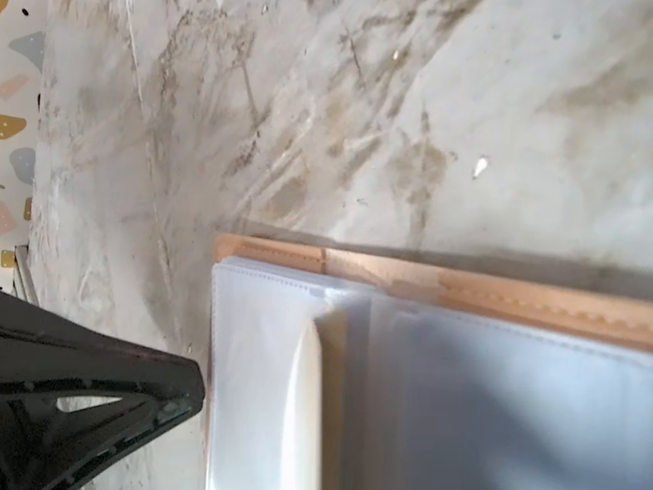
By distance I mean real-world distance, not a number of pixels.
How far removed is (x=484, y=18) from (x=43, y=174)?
1.602 ft

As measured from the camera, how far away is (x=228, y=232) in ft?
0.66

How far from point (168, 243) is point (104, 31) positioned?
165mm

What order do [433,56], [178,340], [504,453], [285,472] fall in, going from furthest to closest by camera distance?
1. [178,340]
2. [285,472]
3. [433,56]
4. [504,453]

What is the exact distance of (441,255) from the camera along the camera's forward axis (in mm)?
120

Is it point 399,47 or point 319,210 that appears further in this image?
point 319,210

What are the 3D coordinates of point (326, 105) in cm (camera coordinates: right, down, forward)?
(0.0, -3.6, 15.4)

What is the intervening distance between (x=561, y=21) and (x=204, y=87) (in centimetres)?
15.2

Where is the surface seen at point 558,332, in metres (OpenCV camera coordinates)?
(0.038, 0.013, 0.093)

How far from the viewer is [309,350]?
0.466 feet

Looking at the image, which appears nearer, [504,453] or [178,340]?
[504,453]

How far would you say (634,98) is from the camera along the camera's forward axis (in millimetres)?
88

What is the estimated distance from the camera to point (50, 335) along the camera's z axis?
16.5cm

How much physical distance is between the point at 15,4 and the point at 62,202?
23.6 cm

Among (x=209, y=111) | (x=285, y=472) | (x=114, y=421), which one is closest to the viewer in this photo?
(x=285, y=472)

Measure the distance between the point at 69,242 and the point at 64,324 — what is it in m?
0.27

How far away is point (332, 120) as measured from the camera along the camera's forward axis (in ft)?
0.50

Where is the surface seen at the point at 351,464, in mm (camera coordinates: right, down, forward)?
(6, 49, 133)

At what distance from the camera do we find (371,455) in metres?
0.13

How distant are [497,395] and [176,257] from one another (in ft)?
0.56

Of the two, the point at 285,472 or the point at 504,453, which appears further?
the point at 285,472

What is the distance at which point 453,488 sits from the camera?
110 millimetres

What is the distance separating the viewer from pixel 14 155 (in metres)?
0.59
